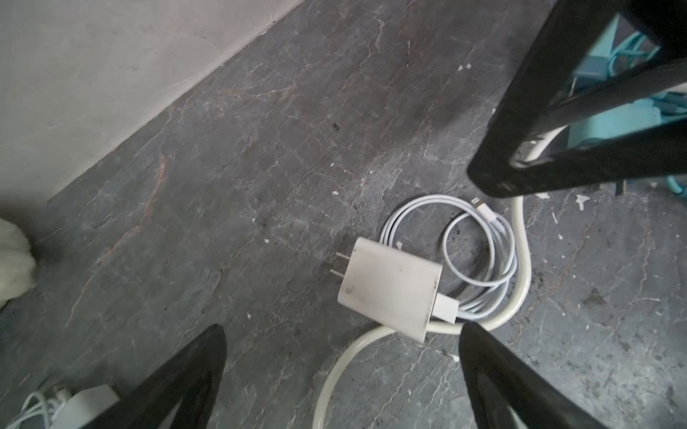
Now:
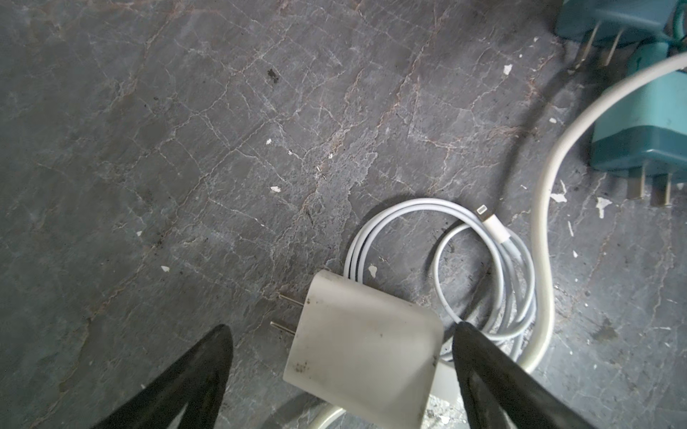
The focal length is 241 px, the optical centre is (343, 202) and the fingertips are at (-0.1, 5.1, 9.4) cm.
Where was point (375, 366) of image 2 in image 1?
[397, 290]
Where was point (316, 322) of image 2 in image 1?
[358, 262]
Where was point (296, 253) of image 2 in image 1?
[347, 233]
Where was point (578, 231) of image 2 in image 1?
[561, 219]
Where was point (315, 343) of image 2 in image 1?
[358, 275]
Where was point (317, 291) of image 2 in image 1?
[359, 245]
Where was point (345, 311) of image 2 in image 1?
[377, 256]
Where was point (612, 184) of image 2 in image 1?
[588, 184]
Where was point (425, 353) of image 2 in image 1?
[430, 282]
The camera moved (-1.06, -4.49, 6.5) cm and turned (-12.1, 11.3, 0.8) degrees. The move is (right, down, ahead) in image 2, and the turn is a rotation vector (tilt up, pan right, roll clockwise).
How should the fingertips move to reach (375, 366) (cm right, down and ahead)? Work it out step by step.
Same point in image 1: (397, 290)
Lens distortion: small
Corrected for the turn = (397, 290) rotated by (12.1, -11.3, -0.8) degrees = (348, 234)
Parallax in y = 234 − 366 = -132 px
Pixels from centre = 234 − 202 = 32 px
Depth = (focal length × move down − pixels from centre × move ahead) / parallax = (241 × (-4.49) − 32 × 6.5) / (-132) = (-1082.09 − 208) / (-132) = -1290.09 / (-132) = 9.8 cm
Right of the camera ≈ 1.3 cm
Down from the camera ≈ 6.2 cm
From the fingertips = (right, down, depth) − fingertips = (1.3, 6.2, 9.8) − (-0.1, 5.1, 9.4) = (1.4, 1.1, 0.4) cm
Would the fingertips close on that exact spot? maybe
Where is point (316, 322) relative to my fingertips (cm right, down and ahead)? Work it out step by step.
Same point in image 1: (358, 262)
Lens distortion: small
Corrected for the turn = (358, 262) rotated by (12.1, -11.3, -0.8) degrees = (311, 210)
Parallax in y = 210 − 322 = -112 px
Pixels from centre = 210 − 202 = 8 px
Depth = (focal length × move down − pixels from centre × move ahead) / parallax = (241 × (-4.49) − 8 × 6.5) / (-112) = (-1082.09 − 52) / (-112) = -1134.09 / (-112) = 10.1 cm
Right of the camera ≈ -1.1 cm
Down from the camera ≈ 4.7 cm
From the fingertips = (right, down, depth) − fingertips = (-1.1, 4.7, 10.1) − (-0.1, 5.1, 9.4) = (-1.0, -0.4, 0.7) cm
Would the fingertips close on that exact spot? maybe
